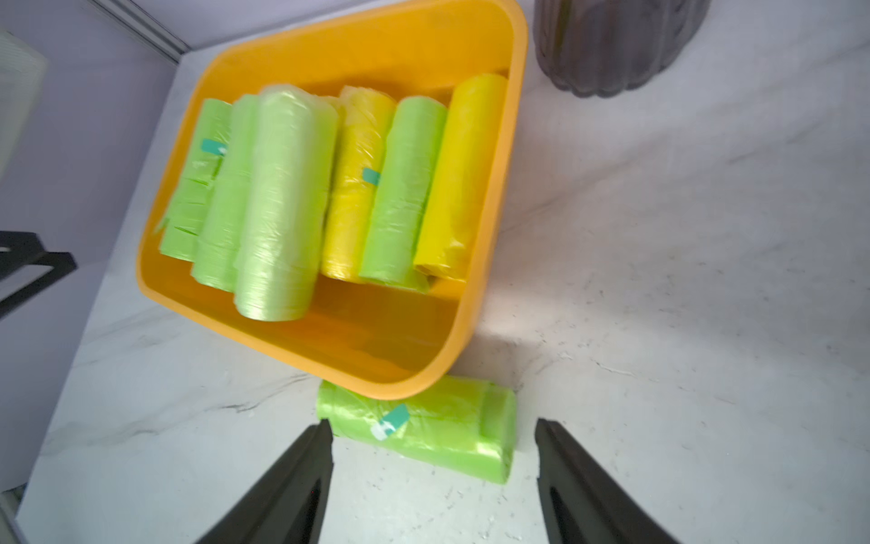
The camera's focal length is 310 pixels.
Compute the x-y correction (tool frame, no approach) needed to point the gripper at the box near (x=492, y=236). 3.2 centimetres right and 2.9 centimetres up, roughly.
Does the loose roll near (x=424, y=434) lie closer than 14 centimetres to the tips of the claw? Yes
What is the remaining forward travel for the fingers to reach the box near (x=492, y=236)? The box near (x=492, y=236): 8.8 centimetres.
